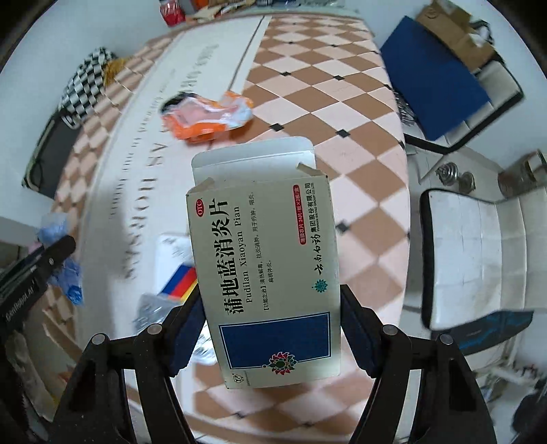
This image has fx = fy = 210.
Query: Estimate how far from the lens the surface at column 411, row 169 is.
Result: 93.5 cm
Query: Estimate how far from the lens the box at pixel column 267, row 260 is.
Result: 9.8 cm
Query: Estimate how far from the lens the surface at column 348, row 256 is.
Result: 21.3 cm
Query: Estimate how far from the lens the surface at column 282, row 359 is.
Result: 10.0 cm
Query: Estimate how far from the lens the surface at column 403, row 143 is.
Result: 23.2 cm
Query: Estimate how far from the lens the surface at column 383, row 301 is.
Result: 19.9 cm
Query: The surface at column 265, row 154 is how far from the camera?
Result: 11.7 cm
